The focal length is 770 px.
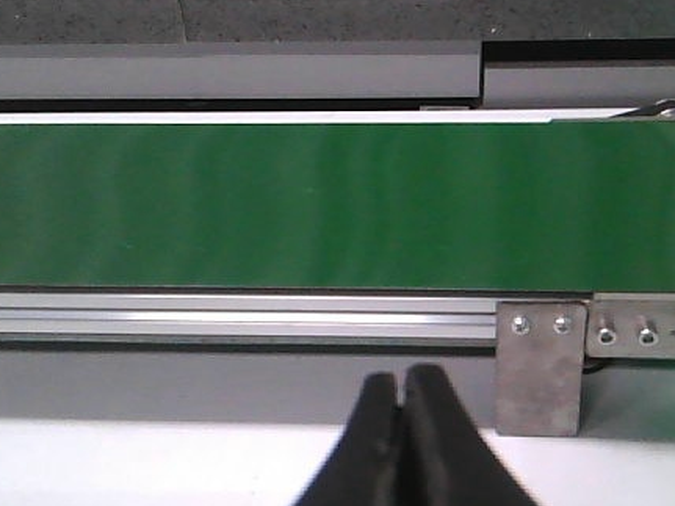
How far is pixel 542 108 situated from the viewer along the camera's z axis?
0.594 m

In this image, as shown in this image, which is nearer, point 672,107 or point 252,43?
point 672,107

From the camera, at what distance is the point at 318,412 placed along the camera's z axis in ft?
1.125

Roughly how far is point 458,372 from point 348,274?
8.7 centimetres

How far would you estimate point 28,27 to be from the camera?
1.941ft

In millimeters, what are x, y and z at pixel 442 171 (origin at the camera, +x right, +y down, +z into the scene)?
(51, -39, 367)

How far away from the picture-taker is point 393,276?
0.300 meters

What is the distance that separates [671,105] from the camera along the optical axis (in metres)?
0.533

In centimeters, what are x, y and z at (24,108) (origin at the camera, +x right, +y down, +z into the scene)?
(-25.4, -11.8, 65.0)

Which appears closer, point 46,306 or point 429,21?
point 46,306

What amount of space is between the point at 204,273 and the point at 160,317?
0.024m

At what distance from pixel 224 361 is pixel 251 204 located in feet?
0.255

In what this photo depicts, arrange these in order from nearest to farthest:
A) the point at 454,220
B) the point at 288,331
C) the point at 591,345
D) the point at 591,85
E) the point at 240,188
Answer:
the point at 591,345 < the point at 288,331 < the point at 454,220 < the point at 240,188 < the point at 591,85

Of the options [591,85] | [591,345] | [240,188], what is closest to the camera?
[591,345]

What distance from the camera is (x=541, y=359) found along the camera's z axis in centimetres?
29.6

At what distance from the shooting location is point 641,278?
0.285 meters

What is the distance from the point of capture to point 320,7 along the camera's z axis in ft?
1.816

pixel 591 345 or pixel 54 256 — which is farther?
pixel 54 256

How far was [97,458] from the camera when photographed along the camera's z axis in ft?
1.092

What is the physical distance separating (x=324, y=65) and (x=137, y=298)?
13.20 inches

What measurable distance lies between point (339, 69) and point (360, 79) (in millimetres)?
19

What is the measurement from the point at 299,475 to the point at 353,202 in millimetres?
118

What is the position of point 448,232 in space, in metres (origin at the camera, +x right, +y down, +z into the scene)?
(0.047, -0.009, 0.323)
